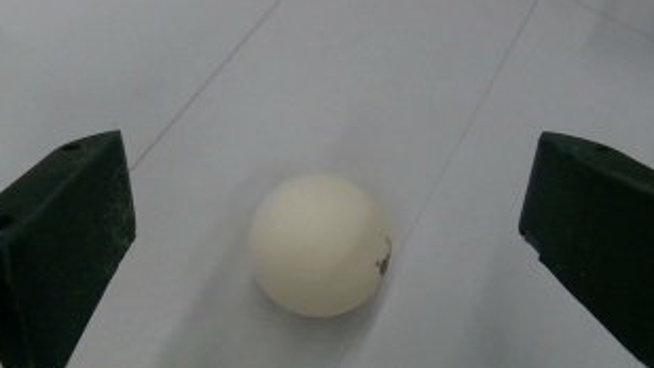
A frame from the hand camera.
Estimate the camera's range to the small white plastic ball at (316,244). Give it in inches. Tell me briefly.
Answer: Looks like 5 inches.
